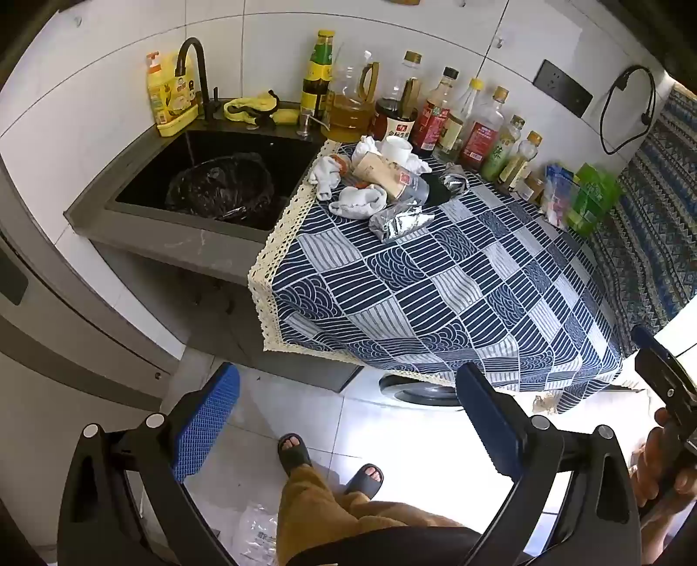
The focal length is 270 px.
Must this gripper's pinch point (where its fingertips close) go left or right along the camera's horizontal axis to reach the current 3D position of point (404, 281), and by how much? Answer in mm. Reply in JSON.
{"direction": "right", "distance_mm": 80}

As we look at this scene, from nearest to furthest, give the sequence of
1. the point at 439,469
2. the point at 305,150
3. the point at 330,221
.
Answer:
the point at 330,221, the point at 305,150, the point at 439,469

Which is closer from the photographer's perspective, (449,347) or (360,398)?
(449,347)

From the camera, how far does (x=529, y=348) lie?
0.38m

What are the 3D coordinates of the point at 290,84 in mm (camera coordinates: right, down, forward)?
(-158, -546, 544)

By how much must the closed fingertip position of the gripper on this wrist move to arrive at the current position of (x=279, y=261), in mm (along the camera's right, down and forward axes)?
(-101, -76, 241)

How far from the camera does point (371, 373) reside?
71.3 cm

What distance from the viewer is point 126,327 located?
628mm

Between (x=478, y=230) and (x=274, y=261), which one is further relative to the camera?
(x=478, y=230)

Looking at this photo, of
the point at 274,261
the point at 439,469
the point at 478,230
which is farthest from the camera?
the point at 439,469

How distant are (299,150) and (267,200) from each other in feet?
0.56

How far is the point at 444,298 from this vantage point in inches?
15.53

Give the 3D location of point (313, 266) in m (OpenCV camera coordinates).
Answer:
(-0.052, -0.035, 0.378)

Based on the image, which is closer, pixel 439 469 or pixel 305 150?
pixel 305 150

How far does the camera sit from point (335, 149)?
54.5cm

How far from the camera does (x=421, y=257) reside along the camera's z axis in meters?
0.43

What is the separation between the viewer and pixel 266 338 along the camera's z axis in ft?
1.71

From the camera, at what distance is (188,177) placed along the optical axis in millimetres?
532

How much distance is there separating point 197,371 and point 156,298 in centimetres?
56.0

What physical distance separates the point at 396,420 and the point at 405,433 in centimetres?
8.0

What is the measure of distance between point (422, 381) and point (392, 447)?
61.9 cm

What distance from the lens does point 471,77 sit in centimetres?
43.7

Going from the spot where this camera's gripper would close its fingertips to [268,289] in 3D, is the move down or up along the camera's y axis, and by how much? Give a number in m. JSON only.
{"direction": "up", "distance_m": 0.036}

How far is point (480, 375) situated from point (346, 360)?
0.49 meters

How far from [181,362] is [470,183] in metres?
1.31

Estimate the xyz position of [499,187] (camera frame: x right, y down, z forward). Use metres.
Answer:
(0.386, -0.268, 0.584)

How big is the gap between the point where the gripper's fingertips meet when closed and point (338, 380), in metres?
0.83
